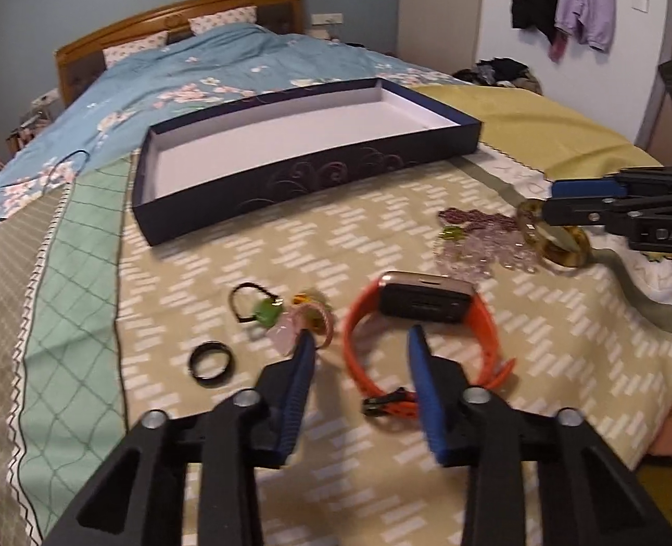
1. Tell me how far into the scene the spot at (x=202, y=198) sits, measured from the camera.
189 millimetres.
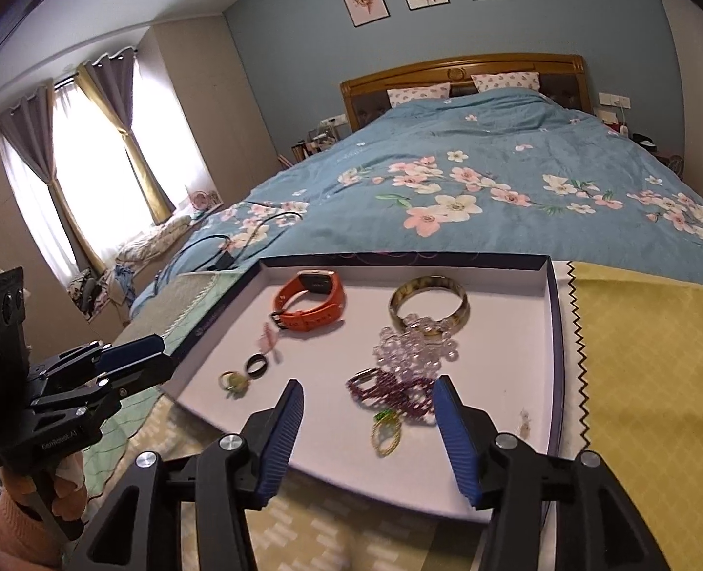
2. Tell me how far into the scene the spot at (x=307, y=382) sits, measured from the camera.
208 millimetres.
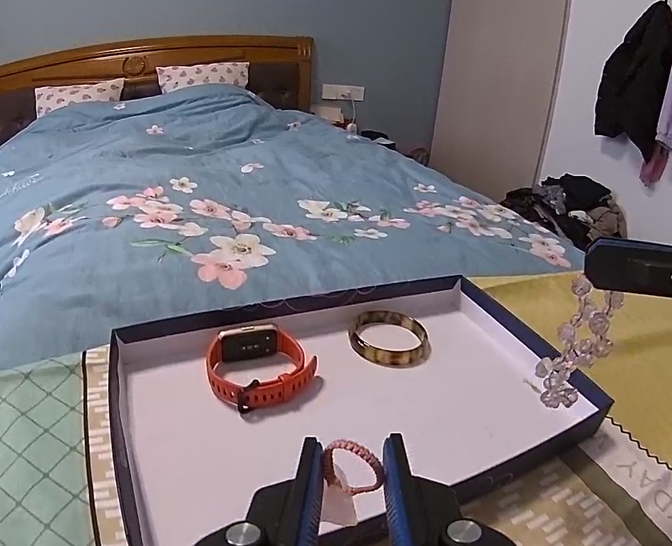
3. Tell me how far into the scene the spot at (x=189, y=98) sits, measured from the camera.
1746 millimetres.
